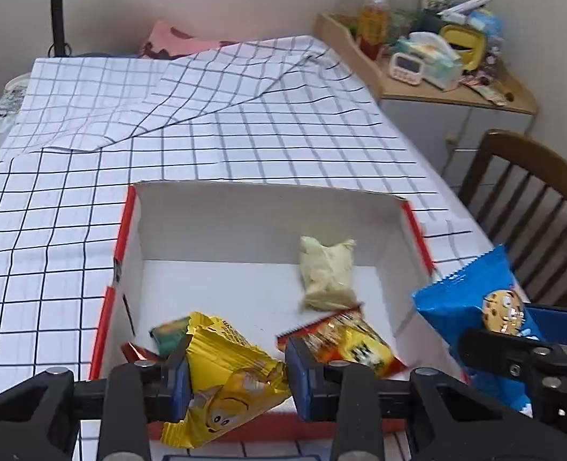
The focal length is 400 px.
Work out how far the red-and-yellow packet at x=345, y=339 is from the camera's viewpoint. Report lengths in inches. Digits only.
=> 13.0
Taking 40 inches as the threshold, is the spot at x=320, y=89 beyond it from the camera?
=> No.
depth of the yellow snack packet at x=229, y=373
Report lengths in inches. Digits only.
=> 4.9
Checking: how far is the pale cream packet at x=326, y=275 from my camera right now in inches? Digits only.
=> 15.8
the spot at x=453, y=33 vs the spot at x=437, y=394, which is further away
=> spot at x=453, y=33
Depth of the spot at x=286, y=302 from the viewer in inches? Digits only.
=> 16.7
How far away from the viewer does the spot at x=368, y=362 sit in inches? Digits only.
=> 12.4
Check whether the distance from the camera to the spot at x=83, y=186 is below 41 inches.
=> Yes.
